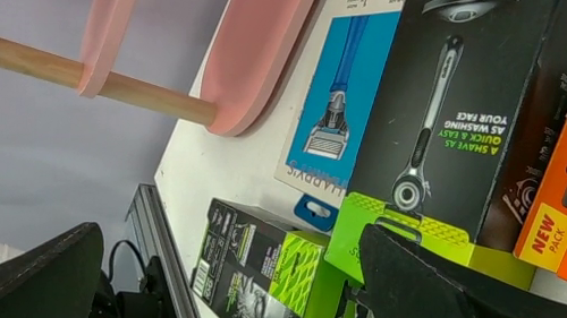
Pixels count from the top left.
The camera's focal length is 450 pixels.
In this wrist-cam shot, is the orange pack right of the fingers?
Yep

find the forward offset of the orange pack from the fingertips along the tool axis
(in cm) No need to be exact.
Measured along the approach axis, the fingertips are short of the orange pack by 3cm.

